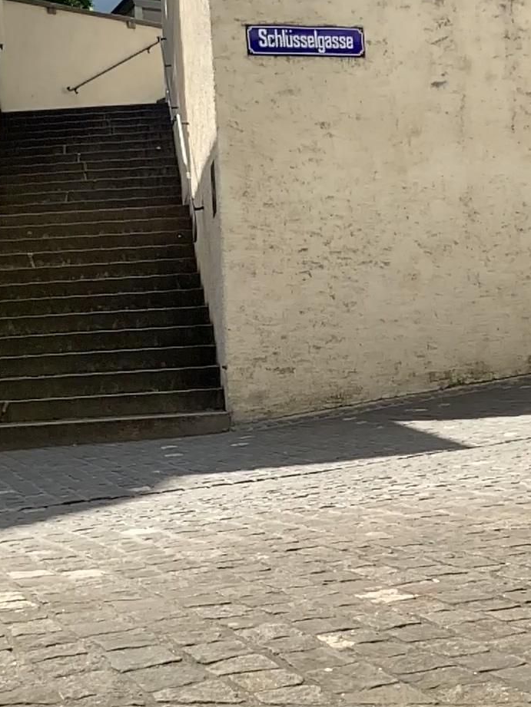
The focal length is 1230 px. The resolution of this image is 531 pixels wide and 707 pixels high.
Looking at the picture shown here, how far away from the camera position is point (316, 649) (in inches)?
75.0

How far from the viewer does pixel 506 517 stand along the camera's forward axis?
323 cm

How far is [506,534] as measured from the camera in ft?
9.66

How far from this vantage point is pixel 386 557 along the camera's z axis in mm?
2700

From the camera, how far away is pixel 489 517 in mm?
3246

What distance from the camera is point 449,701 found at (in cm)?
161
